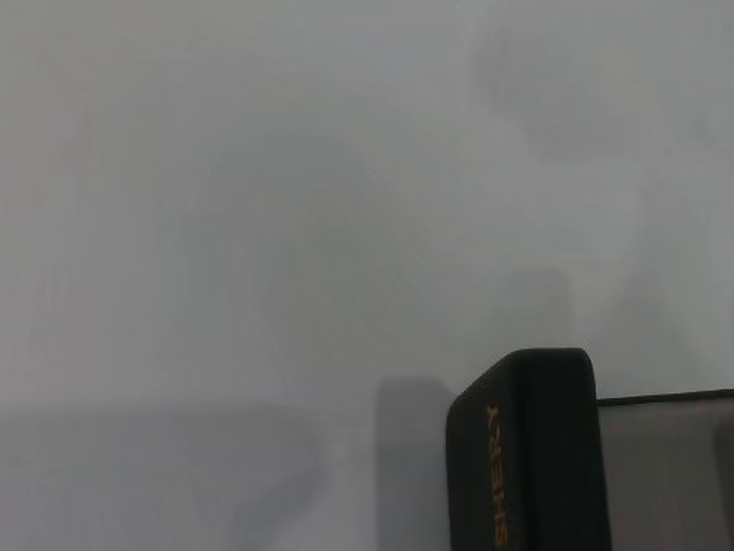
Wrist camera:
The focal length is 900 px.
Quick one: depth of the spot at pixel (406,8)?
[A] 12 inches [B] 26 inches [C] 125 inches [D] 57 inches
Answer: A
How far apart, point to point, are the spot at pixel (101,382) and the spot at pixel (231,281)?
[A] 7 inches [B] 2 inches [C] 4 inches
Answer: B
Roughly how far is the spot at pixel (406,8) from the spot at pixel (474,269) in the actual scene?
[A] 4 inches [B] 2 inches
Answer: A
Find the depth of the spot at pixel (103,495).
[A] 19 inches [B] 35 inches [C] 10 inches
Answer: C
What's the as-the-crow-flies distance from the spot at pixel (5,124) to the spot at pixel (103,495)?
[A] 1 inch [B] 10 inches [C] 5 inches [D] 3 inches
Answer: C
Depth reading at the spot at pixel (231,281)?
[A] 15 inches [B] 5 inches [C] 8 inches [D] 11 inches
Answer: D
